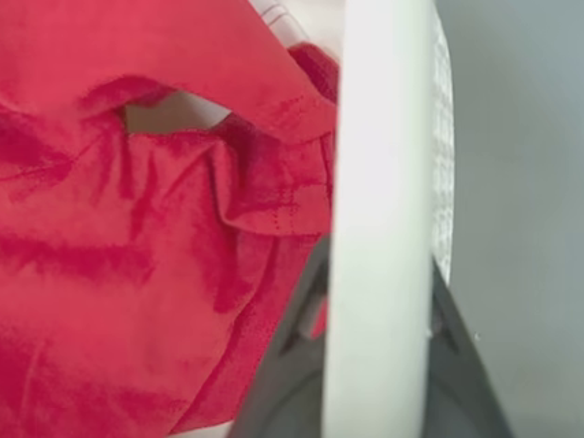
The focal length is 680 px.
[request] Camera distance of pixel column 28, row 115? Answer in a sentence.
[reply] Pixel column 28, row 115 appears at a camera distance of 17.4 cm.
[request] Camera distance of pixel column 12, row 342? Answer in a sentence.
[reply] Pixel column 12, row 342 appears at a camera distance of 18.0 cm.
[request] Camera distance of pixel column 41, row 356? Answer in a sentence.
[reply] Pixel column 41, row 356 appears at a camera distance of 18.2 cm.
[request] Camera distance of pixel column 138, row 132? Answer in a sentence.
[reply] Pixel column 138, row 132 appears at a camera distance of 19.5 cm.
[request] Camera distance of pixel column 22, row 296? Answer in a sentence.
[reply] Pixel column 22, row 296 appears at a camera distance of 17.8 cm.
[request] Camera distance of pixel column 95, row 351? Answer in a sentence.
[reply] Pixel column 95, row 351 appears at a camera distance of 18.3 cm.
